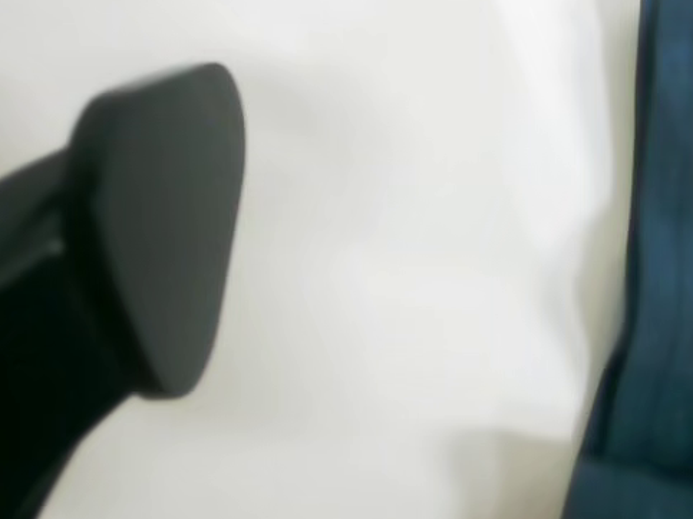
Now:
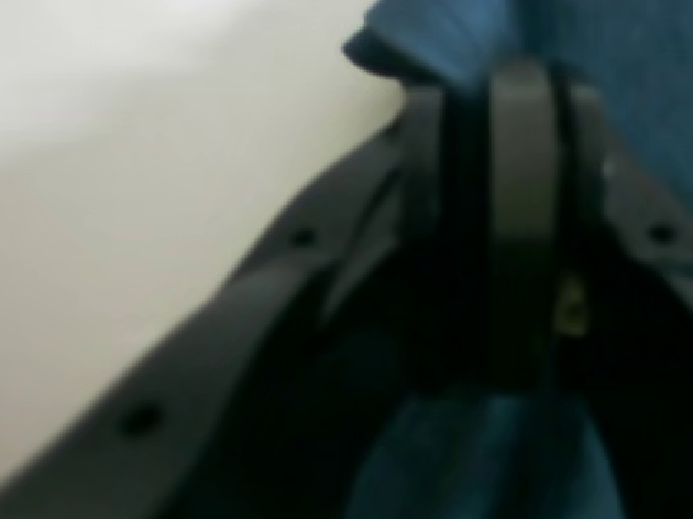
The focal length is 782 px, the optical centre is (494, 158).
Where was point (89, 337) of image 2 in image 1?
[463, 161]
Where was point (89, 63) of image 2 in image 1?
out of view
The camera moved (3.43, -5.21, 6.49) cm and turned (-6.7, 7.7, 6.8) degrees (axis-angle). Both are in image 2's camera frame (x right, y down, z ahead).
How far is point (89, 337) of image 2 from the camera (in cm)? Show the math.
Match in image 1: (463, 161)
Lens distortion: small
Corrected for the turn = (463, 161) rotated by (6.7, -7.7, -6.8) degrees = (351, 79)
Parallax in x = 351 - 89 = 262 px
Pixels from centre = 351 - 494 = -143 px
Depth = (focal length * move right - pixels from centre * move ahead) / parallax = (782 * 3.43 - (-143) * 6.49) / 262 = (2682.26 - (-928.07)) / 262 = 3610.33 / 262 = 13.8 cm
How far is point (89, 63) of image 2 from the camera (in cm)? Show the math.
Match in image 1: out of view, so can't triangulate
Estimated depth ≈ 13.8 cm
